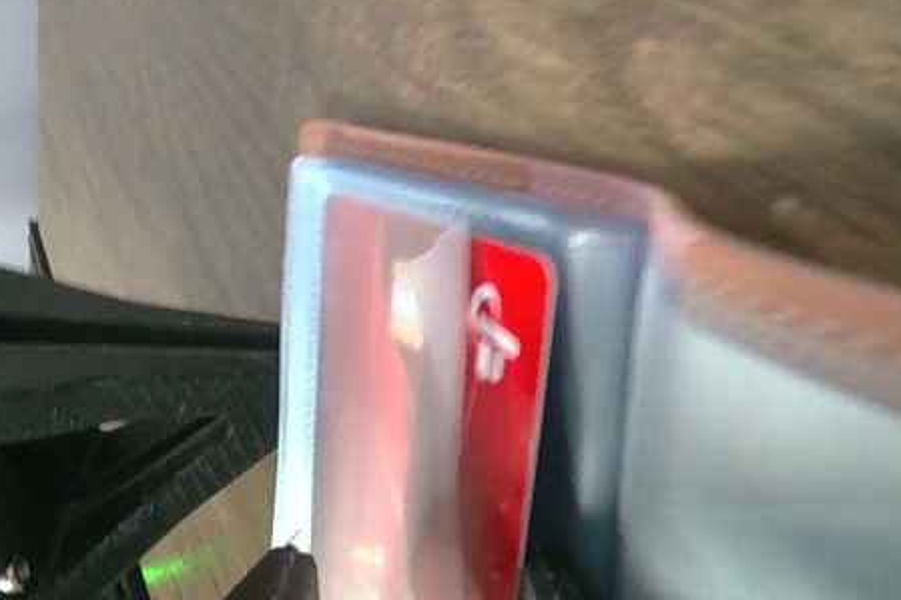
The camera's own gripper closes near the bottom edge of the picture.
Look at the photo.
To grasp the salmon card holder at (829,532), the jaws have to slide right.
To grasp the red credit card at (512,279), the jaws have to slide right.
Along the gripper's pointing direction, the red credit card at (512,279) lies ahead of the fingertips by 0.6 centimetres.
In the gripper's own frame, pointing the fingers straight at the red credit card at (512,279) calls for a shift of 1.0 centimetres right and 3.9 centimetres up.
